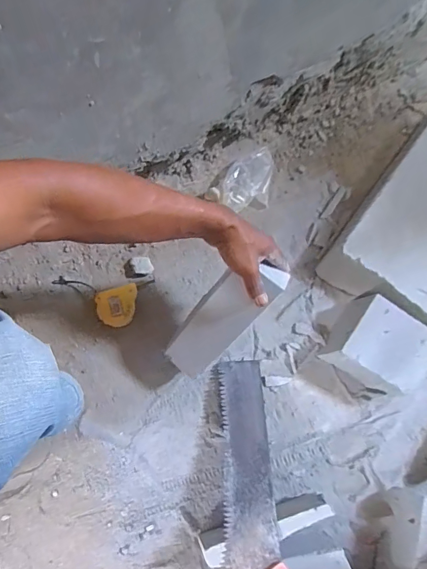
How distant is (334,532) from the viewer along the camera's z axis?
0.657 metres

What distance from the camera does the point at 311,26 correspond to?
55.8 centimetres

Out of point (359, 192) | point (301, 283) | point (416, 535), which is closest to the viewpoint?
point (416, 535)

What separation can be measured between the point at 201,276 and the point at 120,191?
0.373 meters

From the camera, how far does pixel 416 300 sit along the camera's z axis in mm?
734

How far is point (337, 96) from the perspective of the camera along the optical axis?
0.855 m

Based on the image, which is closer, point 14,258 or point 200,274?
point 14,258

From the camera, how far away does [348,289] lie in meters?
0.773

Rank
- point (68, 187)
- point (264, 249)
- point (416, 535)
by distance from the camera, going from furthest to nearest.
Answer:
1. point (416, 535)
2. point (264, 249)
3. point (68, 187)

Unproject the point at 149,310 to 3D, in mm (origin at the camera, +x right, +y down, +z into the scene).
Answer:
(-125, 52, 694)

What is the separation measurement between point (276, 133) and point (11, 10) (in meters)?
0.574

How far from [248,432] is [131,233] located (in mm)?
392

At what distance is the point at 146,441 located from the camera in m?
0.630

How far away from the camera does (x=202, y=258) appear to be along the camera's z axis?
0.746 meters

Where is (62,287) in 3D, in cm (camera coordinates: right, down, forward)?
(-28.0, 1.1, 67.3)

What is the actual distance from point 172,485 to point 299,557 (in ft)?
0.673

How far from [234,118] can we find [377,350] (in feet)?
1.405

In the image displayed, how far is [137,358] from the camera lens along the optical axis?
0.671 metres

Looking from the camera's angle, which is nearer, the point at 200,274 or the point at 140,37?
the point at 140,37

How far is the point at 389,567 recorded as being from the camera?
0.629 metres

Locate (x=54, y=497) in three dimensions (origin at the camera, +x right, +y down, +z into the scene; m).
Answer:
(-0.261, 0.347, 0.572)

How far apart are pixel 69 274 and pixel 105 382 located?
20.4cm

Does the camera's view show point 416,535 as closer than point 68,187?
No
